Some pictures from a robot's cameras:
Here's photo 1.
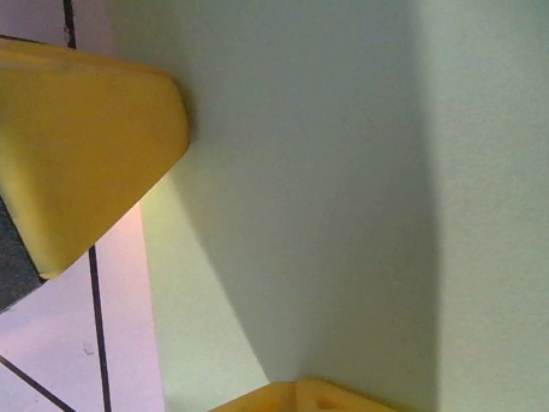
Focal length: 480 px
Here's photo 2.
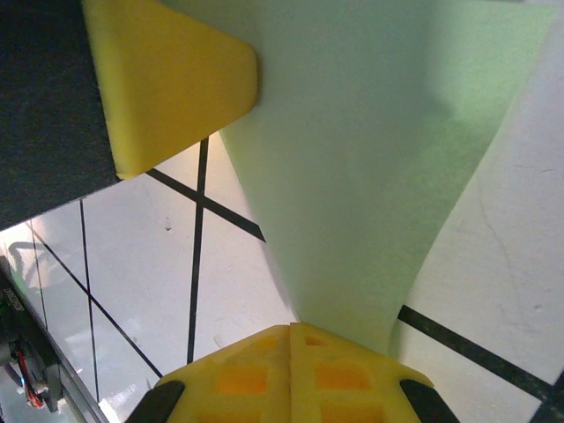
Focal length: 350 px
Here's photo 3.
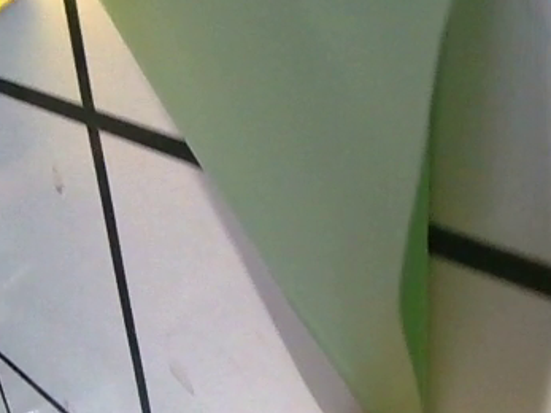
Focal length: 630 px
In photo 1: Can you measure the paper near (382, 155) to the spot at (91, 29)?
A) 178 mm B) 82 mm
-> B
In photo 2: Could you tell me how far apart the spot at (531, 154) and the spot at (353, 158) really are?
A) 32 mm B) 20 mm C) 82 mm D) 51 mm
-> A
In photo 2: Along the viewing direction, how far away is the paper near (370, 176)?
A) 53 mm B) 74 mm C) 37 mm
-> B
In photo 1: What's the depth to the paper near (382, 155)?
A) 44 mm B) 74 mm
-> B
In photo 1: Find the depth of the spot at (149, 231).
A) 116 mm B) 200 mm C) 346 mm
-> A
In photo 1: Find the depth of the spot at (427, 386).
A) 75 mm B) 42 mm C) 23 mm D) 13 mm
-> A
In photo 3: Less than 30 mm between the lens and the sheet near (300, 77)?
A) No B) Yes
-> A
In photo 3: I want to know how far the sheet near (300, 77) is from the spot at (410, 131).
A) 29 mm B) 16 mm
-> B
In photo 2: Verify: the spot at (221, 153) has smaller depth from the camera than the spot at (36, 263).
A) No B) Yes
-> B
